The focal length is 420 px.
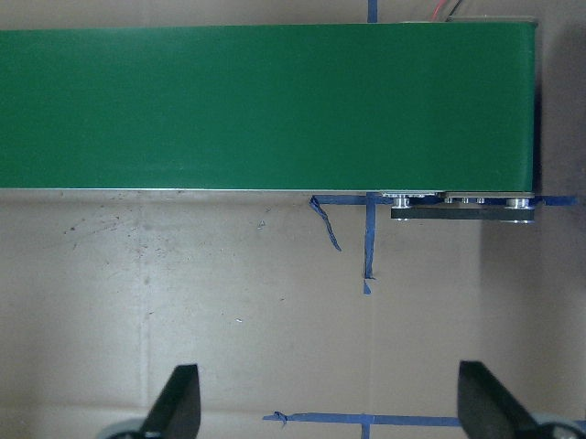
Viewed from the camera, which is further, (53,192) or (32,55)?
(53,192)

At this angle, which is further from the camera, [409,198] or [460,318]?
[460,318]

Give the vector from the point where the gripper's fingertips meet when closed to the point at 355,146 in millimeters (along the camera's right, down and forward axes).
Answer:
(41, -123, 224)

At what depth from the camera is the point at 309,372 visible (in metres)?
0.467

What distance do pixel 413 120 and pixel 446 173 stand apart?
0.056 m

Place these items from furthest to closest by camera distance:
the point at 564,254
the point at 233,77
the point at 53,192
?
1. the point at 53,192
2. the point at 564,254
3. the point at 233,77

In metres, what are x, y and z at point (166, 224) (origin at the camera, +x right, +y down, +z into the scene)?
(-0.147, 0.009, 0.469)

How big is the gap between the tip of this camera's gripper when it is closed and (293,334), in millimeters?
315

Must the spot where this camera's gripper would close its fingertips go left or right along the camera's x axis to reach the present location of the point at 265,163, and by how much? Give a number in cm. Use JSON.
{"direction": "left", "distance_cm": 4.1}

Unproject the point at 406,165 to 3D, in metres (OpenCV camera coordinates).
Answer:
(0.098, -0.046, 0.381)

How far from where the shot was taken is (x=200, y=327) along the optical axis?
47.2 cm

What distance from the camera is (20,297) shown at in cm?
48.2

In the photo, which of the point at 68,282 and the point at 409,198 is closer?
the point at 409,198

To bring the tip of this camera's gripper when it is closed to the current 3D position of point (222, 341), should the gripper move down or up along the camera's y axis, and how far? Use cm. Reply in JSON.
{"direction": "down", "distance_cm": 7.9}

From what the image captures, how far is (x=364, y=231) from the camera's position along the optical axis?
18.01 inches

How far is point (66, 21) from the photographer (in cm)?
46.7

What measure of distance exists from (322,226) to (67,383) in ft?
1.129

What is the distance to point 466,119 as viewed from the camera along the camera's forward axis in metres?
0.378

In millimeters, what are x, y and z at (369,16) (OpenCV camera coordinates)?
(75, -213, 447)

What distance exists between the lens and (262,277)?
46.6 cm

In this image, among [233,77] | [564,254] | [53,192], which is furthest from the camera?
[53,192]

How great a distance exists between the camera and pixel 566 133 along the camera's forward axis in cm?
44.1

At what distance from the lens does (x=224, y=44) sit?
387 millimetres

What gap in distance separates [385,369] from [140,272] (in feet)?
0.956

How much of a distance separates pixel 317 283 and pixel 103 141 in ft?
0.844

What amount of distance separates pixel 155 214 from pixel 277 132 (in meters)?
0.179

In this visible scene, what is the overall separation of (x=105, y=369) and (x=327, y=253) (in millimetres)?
285
